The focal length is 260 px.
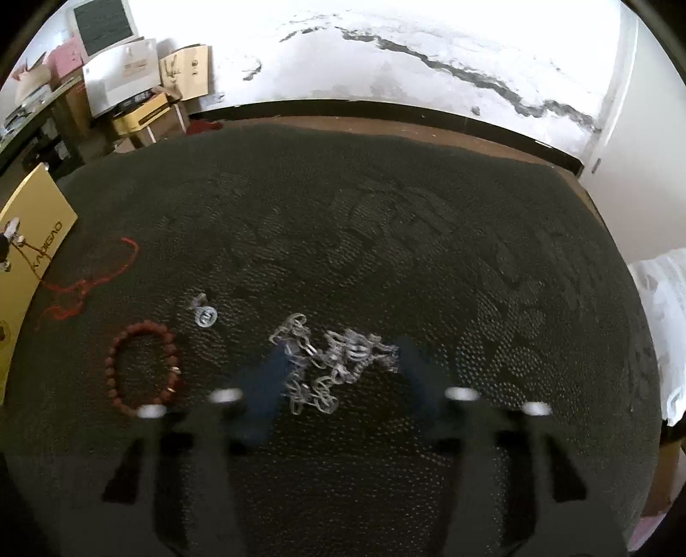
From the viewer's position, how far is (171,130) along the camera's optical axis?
1041mm

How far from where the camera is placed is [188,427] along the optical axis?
0.062 m

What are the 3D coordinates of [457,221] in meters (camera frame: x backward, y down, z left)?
(-0.175, -0.043, -0.081)

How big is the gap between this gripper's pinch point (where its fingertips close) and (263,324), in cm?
4.8

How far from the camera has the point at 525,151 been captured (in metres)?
1.091

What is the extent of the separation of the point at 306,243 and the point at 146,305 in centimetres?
12.1

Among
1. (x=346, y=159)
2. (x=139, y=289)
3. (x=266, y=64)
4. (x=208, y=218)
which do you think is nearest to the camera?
(x=139, y=289)

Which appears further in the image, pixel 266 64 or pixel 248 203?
pixel 266 64

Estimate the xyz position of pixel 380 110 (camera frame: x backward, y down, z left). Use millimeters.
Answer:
(-1161, -891, -186)

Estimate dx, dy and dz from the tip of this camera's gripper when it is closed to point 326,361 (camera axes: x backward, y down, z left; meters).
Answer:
(0.005, 0.003, 0.011)

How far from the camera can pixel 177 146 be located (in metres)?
0.273

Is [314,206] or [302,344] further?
[314,206]

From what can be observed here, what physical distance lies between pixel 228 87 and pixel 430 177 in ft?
5.223

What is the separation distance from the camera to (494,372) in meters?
0.117

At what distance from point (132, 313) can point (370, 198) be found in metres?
0.194

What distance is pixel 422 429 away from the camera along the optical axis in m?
0.105

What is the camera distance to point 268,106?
1224mm

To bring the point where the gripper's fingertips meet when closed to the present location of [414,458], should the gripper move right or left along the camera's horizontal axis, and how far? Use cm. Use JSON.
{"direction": "right", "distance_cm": 3.0}

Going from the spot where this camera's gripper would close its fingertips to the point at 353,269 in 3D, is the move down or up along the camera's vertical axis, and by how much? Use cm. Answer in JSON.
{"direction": "up", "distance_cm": 4.3}

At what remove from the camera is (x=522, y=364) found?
118mm

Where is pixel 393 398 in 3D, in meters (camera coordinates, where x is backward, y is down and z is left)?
(-0.114, 0.056, -0.023)

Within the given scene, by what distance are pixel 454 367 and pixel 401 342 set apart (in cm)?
3.1

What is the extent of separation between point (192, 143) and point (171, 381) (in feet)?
0.993

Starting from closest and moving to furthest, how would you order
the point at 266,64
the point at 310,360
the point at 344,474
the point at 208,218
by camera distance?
1. the point at 344,474
2. the point at 310,360
3. the point at 208,218
4. the point at 266,64

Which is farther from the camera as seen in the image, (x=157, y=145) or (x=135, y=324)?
(x=157, y=145)

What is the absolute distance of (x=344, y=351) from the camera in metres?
0.127
